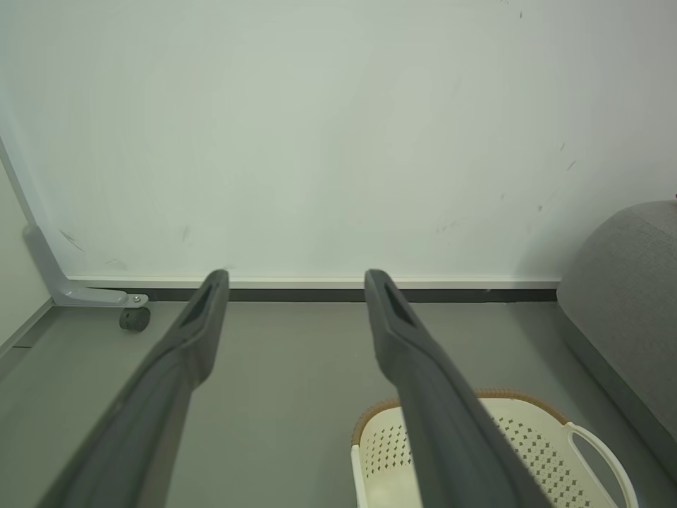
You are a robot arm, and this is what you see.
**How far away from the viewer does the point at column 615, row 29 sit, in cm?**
roughly 60.6 centimeters

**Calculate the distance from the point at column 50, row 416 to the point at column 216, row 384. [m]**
roughly 0.292 meters

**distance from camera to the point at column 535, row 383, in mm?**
roughly 686 millimeters

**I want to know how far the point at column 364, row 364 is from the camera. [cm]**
roughly 68.6 centimeters

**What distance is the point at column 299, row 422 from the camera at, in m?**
roughly 0.565 meters

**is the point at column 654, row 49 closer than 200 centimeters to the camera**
yes

